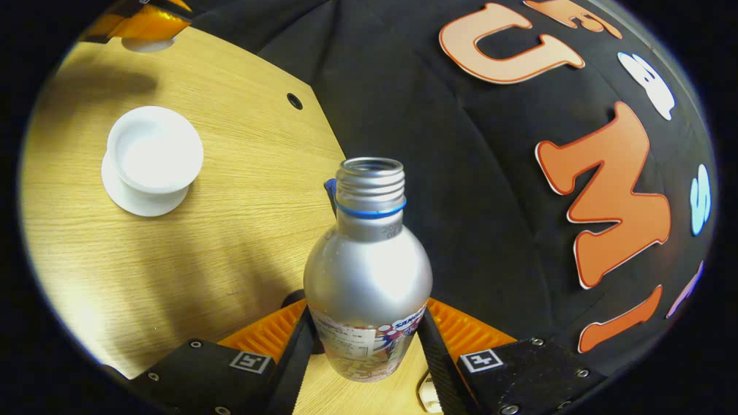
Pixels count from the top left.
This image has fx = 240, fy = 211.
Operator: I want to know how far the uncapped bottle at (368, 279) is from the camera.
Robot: Maybe 84 millimeters.
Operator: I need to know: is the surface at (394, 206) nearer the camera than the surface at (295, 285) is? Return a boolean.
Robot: True
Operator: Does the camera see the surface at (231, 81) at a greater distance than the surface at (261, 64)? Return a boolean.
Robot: False
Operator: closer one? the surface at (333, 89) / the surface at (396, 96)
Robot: The closer one is the surface at (396, 96).
